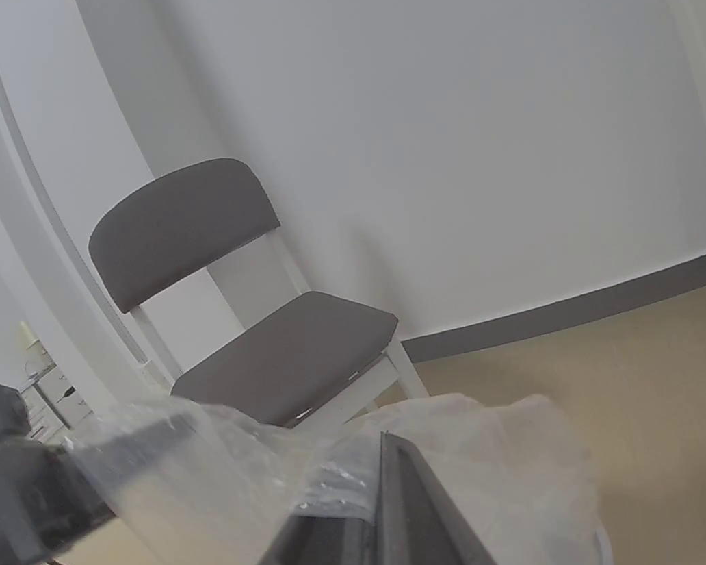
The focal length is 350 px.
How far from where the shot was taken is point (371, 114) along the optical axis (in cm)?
78.4

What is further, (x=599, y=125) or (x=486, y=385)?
(x=486, y=385)

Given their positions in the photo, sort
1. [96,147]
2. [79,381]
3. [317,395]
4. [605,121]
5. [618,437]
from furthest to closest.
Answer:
[79,381], [96,147], [605,121], [618,437], [317,395]

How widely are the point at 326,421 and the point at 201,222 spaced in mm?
468

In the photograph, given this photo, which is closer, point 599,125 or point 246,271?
point 599,125

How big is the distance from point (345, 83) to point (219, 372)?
0.69 metres

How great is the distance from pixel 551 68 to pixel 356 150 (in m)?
0.49

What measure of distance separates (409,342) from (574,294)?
1.630ft

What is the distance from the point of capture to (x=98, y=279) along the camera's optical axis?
3.604ft

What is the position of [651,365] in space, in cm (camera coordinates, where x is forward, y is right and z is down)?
(61.7, 65.0, 19.4)

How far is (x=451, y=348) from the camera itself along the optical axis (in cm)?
103.2

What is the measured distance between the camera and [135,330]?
44.84 inches

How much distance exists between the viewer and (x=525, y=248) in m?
0.81

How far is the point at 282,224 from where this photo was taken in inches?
40.50

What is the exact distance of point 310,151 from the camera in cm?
88.7

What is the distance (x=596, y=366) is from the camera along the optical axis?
0.71m

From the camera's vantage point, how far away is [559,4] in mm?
522

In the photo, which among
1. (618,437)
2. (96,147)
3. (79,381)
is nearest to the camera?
(618,437)

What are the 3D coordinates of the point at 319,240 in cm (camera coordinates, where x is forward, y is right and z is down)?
(101.0, -9.6, -12.1)

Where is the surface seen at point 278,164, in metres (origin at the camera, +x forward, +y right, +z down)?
(0.936, -0.210, -0.325)

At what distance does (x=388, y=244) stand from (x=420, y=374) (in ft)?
1.34

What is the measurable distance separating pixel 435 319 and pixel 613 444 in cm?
57.0

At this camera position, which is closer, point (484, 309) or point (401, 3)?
point (401, 3)
